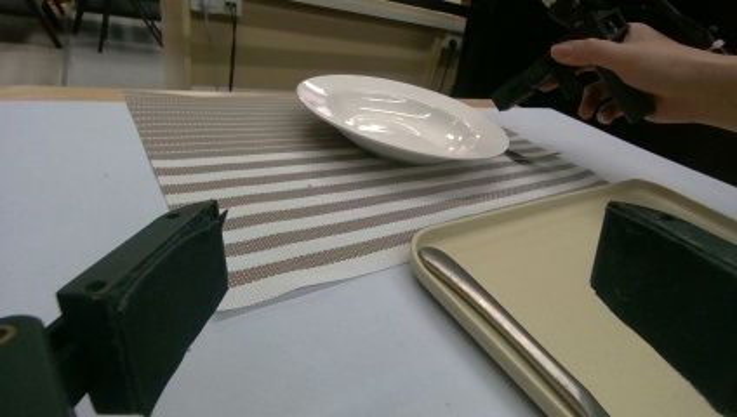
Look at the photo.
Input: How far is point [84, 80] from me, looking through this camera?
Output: around 2104mm
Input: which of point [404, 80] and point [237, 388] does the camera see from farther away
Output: point [404, 80]
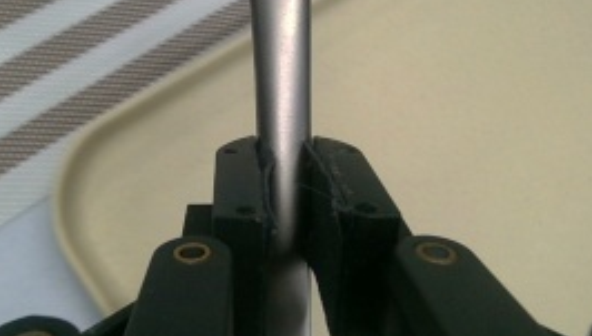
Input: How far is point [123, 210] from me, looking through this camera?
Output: around 165mm
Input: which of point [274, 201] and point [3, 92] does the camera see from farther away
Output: point [3, 92]
